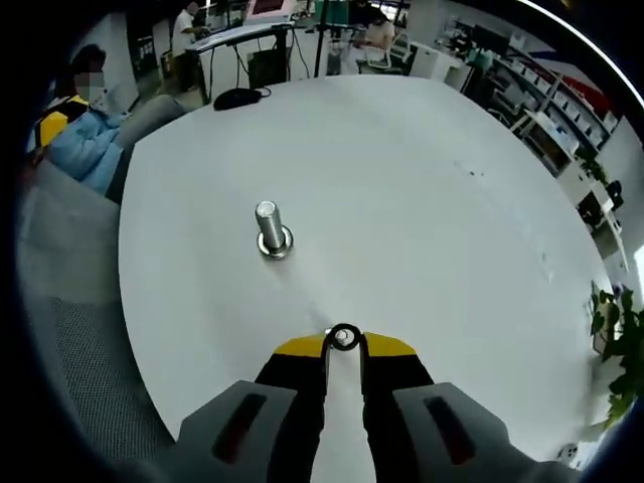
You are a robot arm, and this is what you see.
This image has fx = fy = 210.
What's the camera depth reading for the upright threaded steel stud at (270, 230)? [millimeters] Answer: Maybe 173 mm.
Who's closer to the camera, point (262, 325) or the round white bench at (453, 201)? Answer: Point (262, 325) is closest.
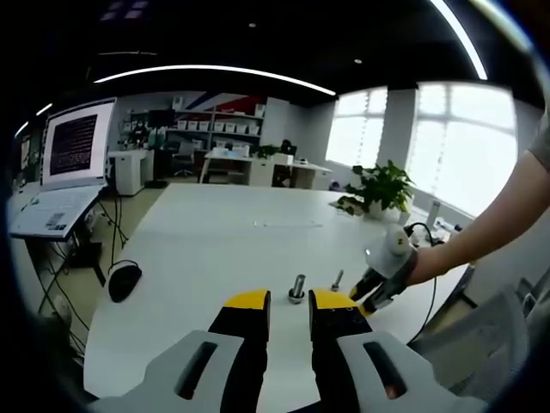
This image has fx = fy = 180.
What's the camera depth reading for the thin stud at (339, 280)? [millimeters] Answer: Maybe 398 mm.
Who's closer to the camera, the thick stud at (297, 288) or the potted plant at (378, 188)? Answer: The thick stud is closest.
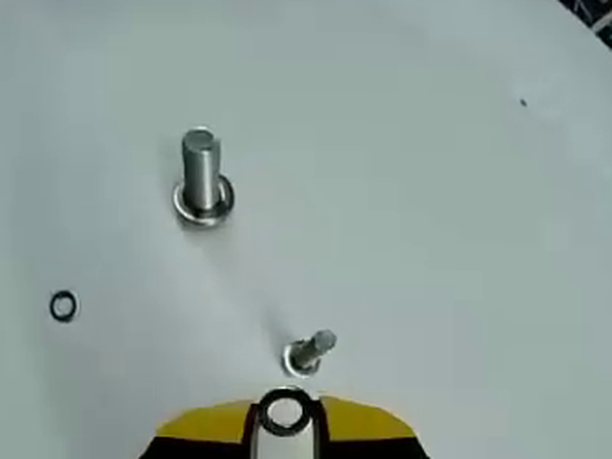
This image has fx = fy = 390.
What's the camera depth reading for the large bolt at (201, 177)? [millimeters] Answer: Maybe 192 mm.
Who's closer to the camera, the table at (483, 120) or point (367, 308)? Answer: Point (367, 308) is closest.
